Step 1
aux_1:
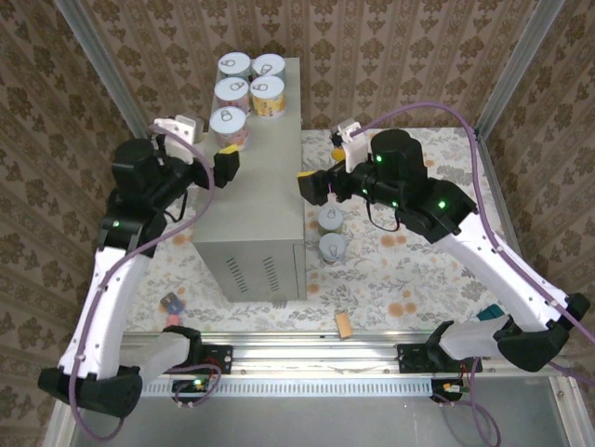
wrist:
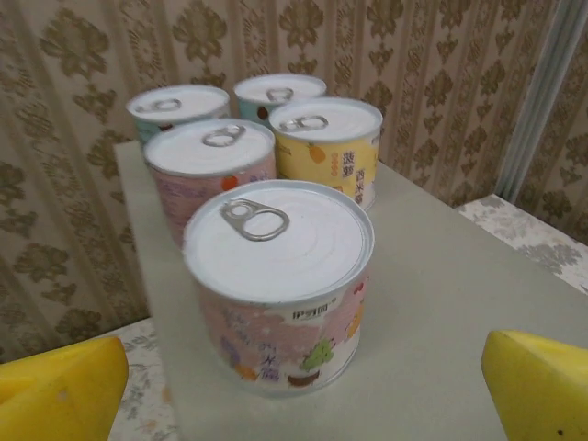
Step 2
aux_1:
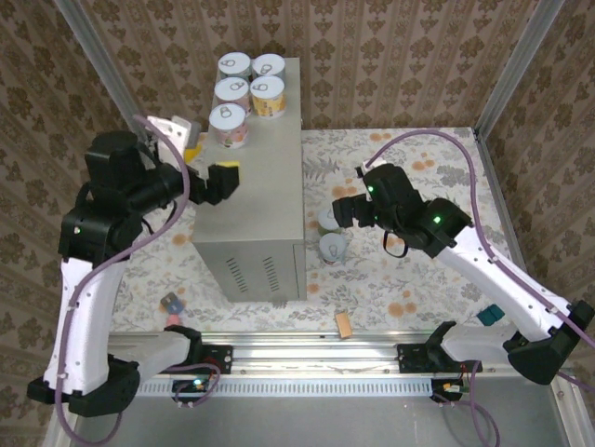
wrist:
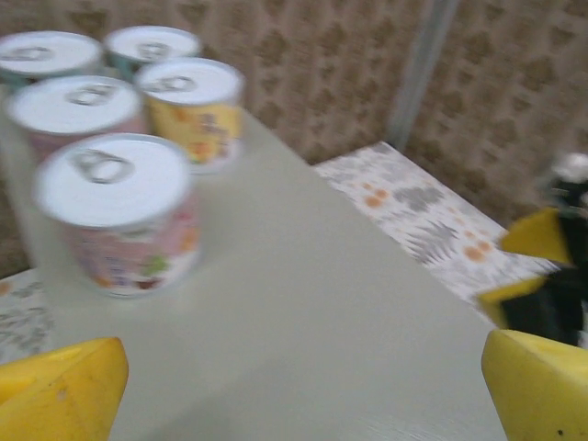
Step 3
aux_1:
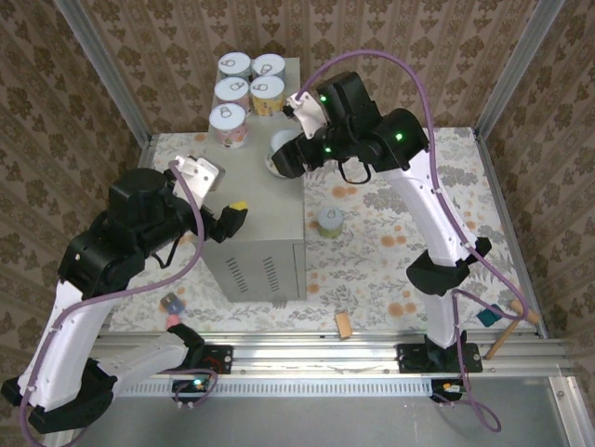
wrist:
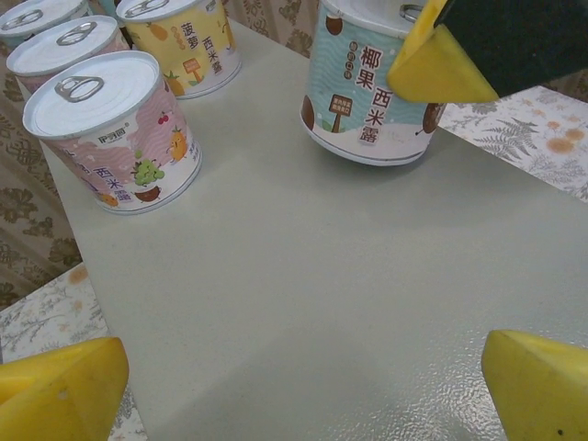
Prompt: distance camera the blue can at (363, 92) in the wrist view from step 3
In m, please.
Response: Roughly 0.157 meters

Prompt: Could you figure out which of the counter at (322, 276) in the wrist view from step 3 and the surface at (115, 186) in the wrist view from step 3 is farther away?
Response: The surface at (115, 186) in the wrist view from step 3

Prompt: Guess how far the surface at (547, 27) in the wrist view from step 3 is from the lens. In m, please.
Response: Roughly 0.108 meters

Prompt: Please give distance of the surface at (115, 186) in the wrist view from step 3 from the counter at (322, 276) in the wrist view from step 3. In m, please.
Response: Roughly 0.125 meters

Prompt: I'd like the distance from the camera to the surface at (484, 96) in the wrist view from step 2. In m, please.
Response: Roughly 0.797 meters

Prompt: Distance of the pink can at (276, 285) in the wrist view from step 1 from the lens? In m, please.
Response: Roughly 0.121 meters

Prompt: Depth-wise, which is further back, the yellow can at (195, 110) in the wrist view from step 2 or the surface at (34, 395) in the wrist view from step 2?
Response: The yellow can at (195, 110) in the wrist view from step 2

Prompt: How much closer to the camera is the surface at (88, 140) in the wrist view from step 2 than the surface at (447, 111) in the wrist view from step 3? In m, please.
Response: 0.534 meters

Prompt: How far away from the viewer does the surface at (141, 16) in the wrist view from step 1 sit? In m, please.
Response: Roughly 0.411 meters

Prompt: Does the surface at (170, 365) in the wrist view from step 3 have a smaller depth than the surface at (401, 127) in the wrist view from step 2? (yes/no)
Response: Yes

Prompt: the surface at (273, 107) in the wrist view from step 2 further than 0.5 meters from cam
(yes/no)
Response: Yes

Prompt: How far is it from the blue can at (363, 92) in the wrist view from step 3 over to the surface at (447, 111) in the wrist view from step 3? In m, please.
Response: Roughly 0.668 meters

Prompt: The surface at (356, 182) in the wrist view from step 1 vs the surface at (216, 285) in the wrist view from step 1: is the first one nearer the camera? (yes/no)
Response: No

